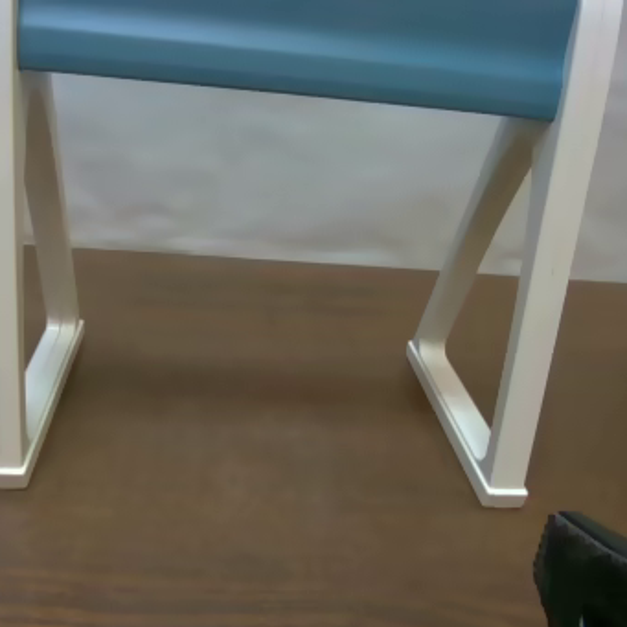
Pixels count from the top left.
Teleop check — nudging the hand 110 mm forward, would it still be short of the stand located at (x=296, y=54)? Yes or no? yes
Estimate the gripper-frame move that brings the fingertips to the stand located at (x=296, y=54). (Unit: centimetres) It's 1.5 cm to the right, 5.7 cm up and 23.0 cm forward in the gripper's frame.
